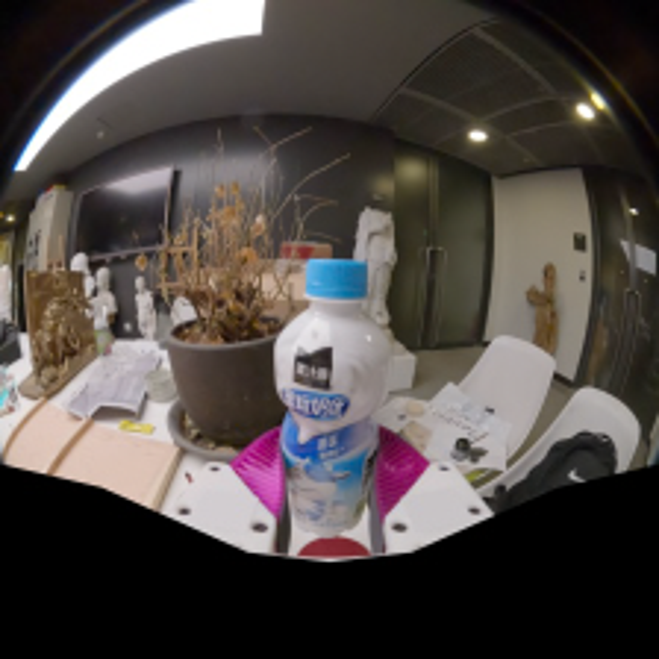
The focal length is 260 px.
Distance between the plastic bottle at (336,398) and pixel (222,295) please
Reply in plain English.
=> The plastic bottle at (336,398) and pixel (222,295) are 34.0 cm apart.
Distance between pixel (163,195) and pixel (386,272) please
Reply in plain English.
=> Pixel (163,195) and pixel (386,272) are 230.6 cm apart.
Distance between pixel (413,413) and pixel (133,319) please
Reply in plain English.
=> Pixel (413,413) and pixel (133,319) are 278.5 cm apart.
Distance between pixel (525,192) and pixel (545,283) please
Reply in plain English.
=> Pixel (525,192) and pixel (545,283) are 136.8 cm apart.
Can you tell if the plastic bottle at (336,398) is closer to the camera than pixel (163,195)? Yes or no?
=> Yes.
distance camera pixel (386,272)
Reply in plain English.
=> Pixel (386,272) has a depth from the camera of 215.7 cm.
